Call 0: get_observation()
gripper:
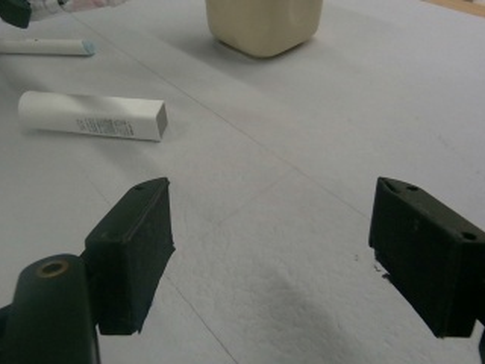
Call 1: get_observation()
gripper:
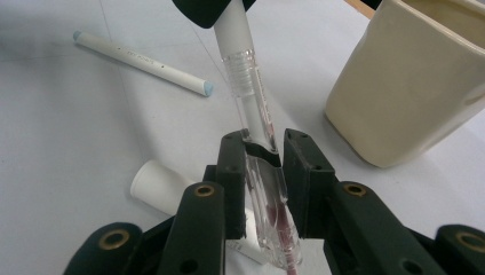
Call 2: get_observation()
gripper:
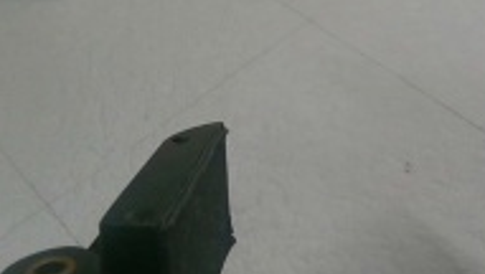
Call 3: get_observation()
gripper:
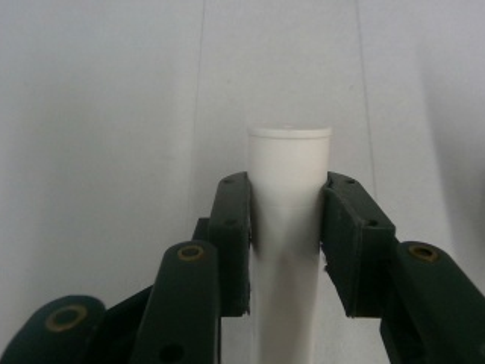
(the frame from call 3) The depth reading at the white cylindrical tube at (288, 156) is 3 in.
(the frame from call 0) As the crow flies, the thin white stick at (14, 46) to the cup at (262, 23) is 9 in.
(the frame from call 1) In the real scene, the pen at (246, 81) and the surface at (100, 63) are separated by 8 in, point to point.
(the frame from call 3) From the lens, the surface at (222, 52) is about 7 in away.
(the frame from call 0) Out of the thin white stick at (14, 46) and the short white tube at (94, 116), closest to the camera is the short white tube.
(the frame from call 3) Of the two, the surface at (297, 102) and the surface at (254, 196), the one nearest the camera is the surface at (254, 196).
